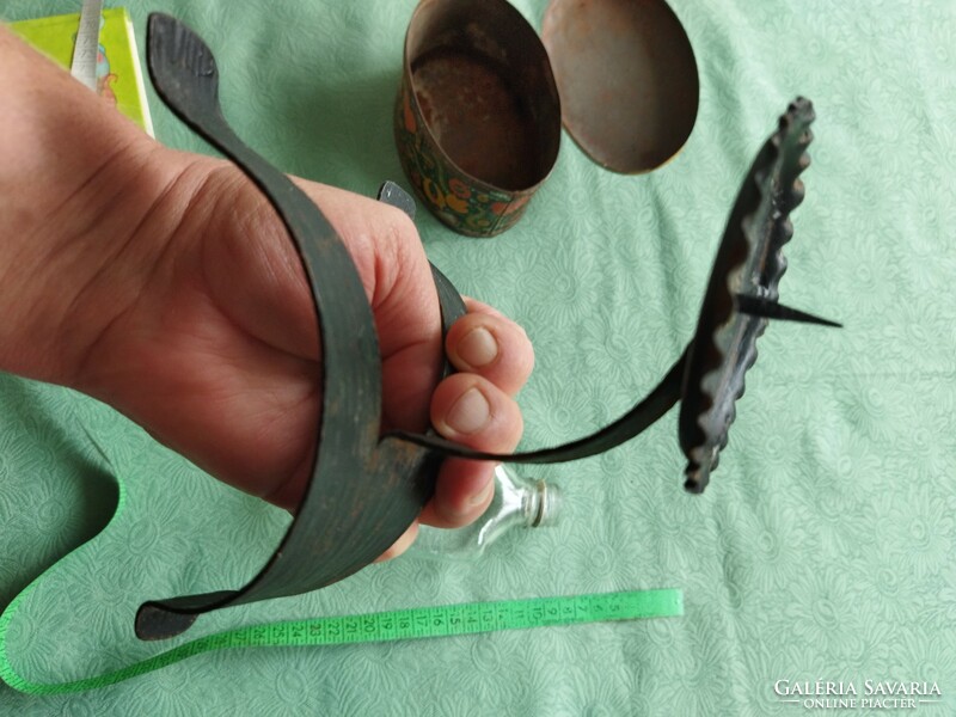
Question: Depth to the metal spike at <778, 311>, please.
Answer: ~357mm.

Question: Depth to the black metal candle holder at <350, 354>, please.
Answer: ~399mm.

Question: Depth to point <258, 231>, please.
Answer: ~544mm.

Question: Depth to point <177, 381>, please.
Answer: ~571mm.

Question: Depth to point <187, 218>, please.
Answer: ~568mm.

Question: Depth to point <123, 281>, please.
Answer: ~573mm.

